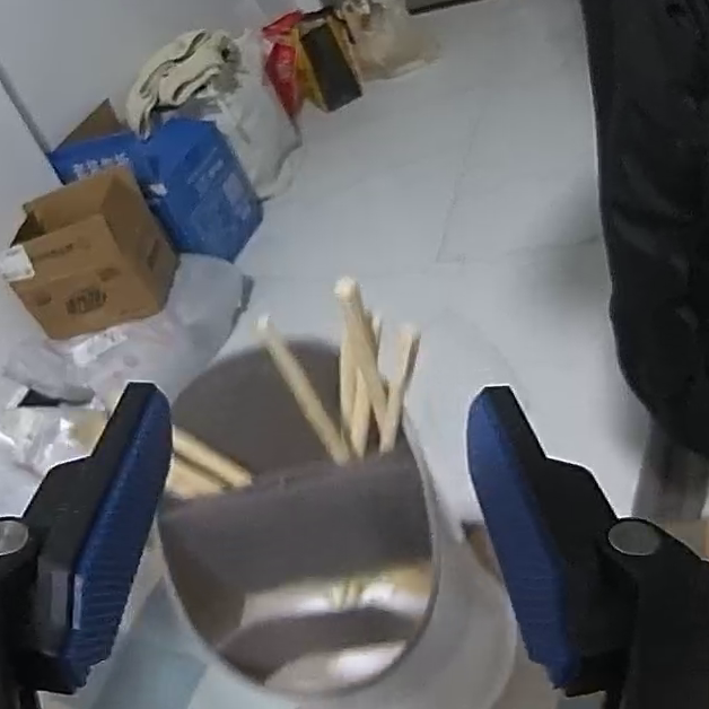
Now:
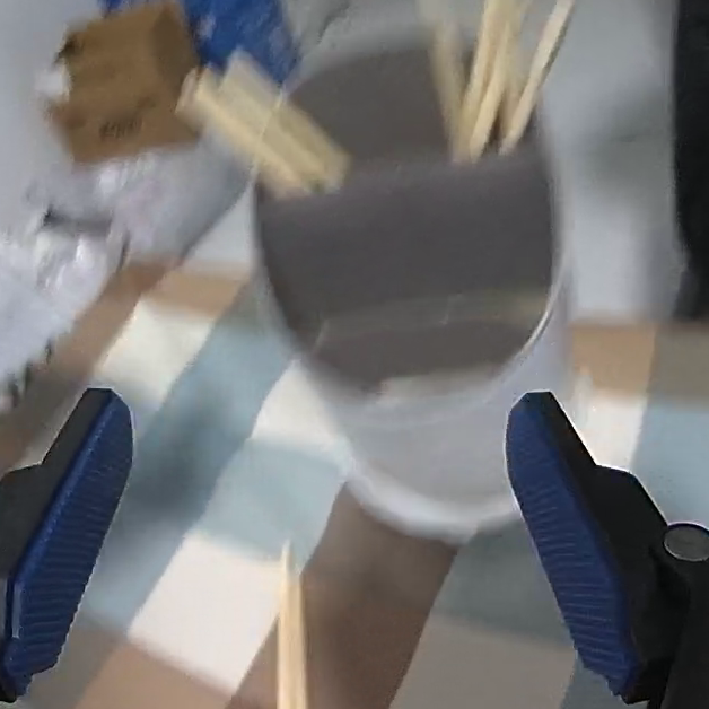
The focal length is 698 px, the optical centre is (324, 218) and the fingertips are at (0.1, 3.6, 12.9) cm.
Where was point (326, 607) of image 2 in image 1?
out of view
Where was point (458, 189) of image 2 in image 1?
[341, 493]
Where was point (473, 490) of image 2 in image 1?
out of view
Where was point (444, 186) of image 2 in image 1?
[327, 492]
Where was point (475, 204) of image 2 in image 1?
[358, 505]
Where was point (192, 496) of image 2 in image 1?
out of view
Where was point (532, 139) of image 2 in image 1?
[405, 441]
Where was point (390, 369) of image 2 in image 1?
[300, 652]
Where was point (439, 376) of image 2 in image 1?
[349, 651]
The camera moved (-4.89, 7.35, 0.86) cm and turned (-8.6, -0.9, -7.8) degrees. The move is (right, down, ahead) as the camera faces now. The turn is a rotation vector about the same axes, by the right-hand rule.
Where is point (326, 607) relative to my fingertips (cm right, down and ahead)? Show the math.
In image 1: out of view, so can't triangulate
Depth by eye ≈ 26.6 cm
Right of the camera ≈ 0.1 cm
Down from the camera ≈ 16.7 cm
Offset = (right, down, depth) - fingertips = (0.1, 16.7, 26.6) - (0.1, 3.6, 12.9) = (0.0, 13.1, 13.7) cm
Would closing now pinch that exact spot? no
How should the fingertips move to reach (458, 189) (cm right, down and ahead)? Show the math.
In image 1: (341, 493)
Lens distortion: too large to triangulate
Depth by eye ≈ 24.3 cm
Right of the camera = (x - centre x) · depth / focal length = (458 - 324) · 24.3 / 698 = 4.7 cm
Down from the camera = (y - centre y) · depth / focal length = (189 - 218) · 24.3 / 698 = -1.0 cm
Offset = (right, down, depth) - fingertips = (4.7, -1.0, 24.3) - (0.1, 3.6, 12.9) = (4.6, -4.6, 11.4) cm
Would closing now pinch that exact spot? no
